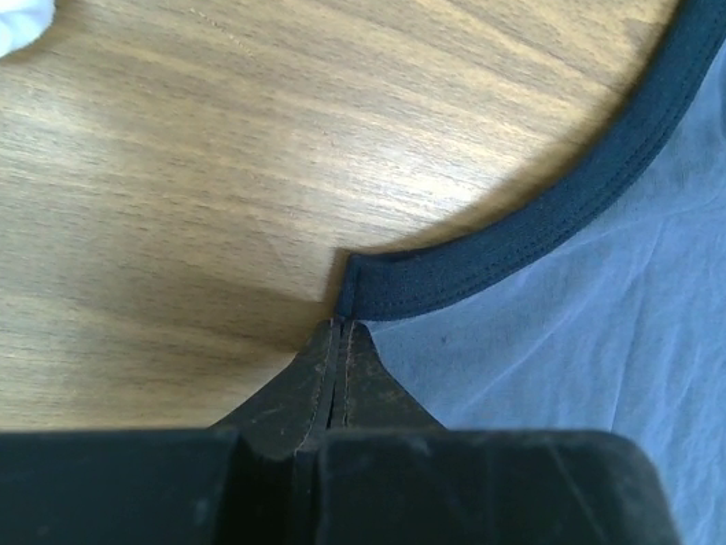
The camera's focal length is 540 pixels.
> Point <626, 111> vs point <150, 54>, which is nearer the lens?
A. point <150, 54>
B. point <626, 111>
A. point <150, 54>
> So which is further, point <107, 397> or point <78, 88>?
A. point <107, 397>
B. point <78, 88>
A. point <107, 397>
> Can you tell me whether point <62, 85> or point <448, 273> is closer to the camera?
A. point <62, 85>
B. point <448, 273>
A. point <62, 85>
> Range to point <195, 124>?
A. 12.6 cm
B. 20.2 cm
A. 12.6 cm
